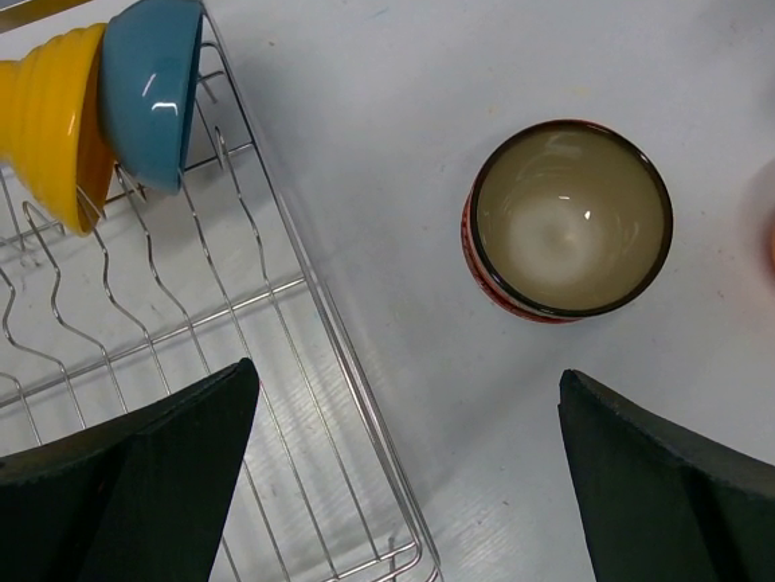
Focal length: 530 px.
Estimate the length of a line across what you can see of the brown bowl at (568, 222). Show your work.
Physical size ~ 11.2 cm
Edge pixels: (543, 124), (588, 317)
Apparent size = sqrt((588 - 543)**2 + (317 - 124)**2) = 198 px
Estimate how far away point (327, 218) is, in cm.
39.9
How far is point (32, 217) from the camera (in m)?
0.40
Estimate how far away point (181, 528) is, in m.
0.11
